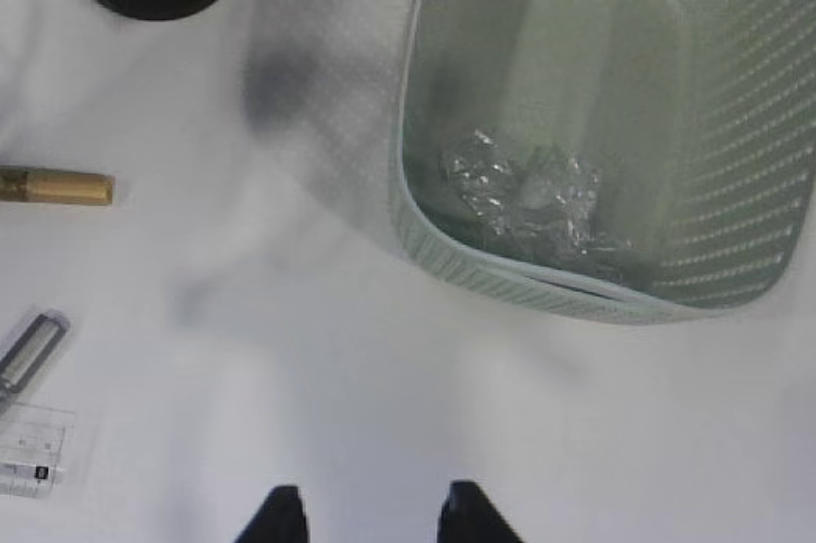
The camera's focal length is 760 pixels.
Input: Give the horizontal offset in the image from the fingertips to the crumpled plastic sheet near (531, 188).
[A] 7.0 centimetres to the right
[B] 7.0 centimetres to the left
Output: A
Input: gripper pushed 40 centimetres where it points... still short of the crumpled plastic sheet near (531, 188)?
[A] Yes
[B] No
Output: B
